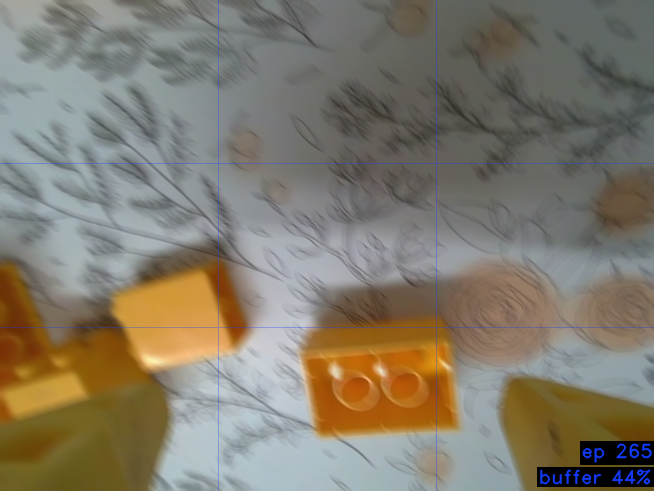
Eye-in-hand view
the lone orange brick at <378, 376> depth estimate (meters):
0.137
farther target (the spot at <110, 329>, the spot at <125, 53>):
spot at <110, 329>
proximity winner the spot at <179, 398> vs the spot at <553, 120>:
spot at <553, 120>
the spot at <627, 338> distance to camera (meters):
0.138
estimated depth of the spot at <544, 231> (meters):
0.134
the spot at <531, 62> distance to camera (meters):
0.124
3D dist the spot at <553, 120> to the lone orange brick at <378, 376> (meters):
0.102
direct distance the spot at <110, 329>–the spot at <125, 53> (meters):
0.105
